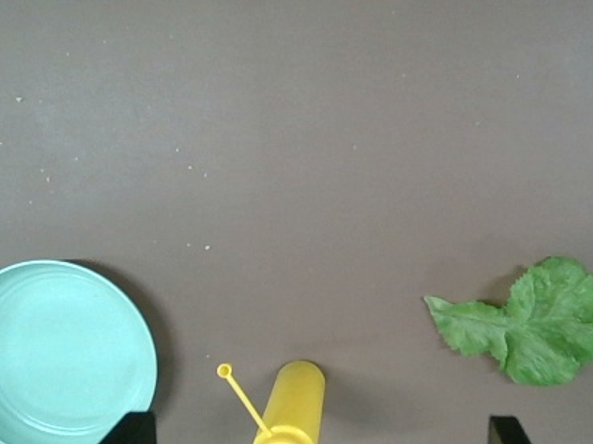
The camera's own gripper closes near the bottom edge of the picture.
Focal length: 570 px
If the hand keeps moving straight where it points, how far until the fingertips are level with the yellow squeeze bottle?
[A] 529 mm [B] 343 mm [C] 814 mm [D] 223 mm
D
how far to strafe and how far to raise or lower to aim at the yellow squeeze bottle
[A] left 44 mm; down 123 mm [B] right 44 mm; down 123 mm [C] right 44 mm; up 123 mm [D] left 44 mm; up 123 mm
A
